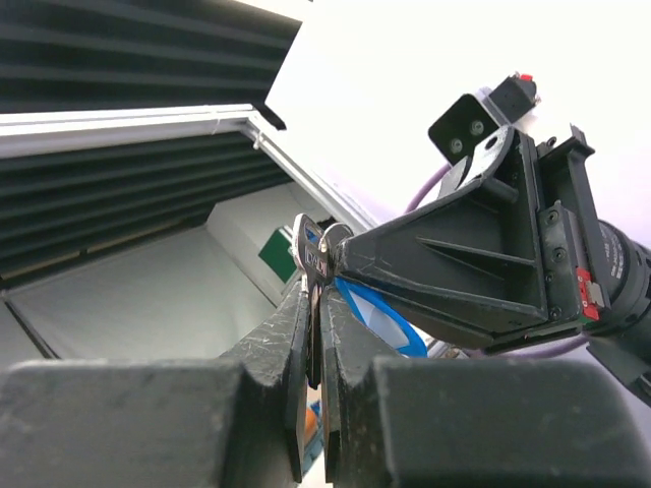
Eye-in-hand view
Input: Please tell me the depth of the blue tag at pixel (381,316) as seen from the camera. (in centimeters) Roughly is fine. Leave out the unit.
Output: 14
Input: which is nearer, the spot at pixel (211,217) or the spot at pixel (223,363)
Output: spot at pixel (223,363)
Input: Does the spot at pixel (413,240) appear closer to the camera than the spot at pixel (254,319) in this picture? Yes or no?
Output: yes
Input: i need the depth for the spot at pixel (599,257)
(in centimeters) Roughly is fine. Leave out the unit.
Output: 16
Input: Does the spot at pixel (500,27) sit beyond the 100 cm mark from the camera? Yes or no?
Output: no
